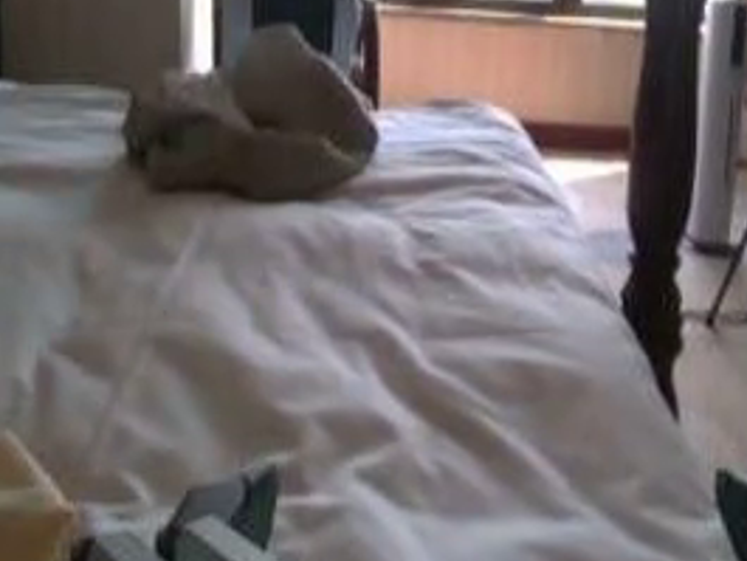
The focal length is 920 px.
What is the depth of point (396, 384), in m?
0.708
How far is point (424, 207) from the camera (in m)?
1.128
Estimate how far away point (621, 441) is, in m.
0.651
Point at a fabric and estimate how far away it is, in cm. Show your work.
Location: (187, 133)
Edges: (151, 179), (349, 83)
Span in the image = √((349 - 151)² + (179 - 83)²) = 220 px
Real span ≈ 29.1 cm
Depth = focal length · real span / span in the image = 920 · 29.1 / 220 = 121.7 cm
